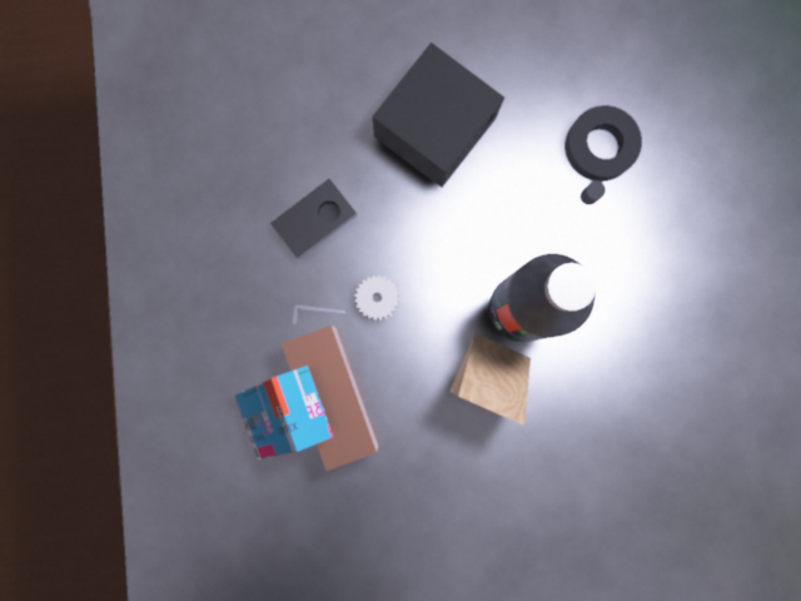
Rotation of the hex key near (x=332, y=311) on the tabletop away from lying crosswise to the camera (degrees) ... 6
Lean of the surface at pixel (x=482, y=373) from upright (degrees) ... 31
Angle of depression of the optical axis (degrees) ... 85
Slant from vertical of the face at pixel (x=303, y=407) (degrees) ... 59
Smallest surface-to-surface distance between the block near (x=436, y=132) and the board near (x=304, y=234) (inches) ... 2.3
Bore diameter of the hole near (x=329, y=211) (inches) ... 0.8
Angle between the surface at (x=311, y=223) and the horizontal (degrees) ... 0
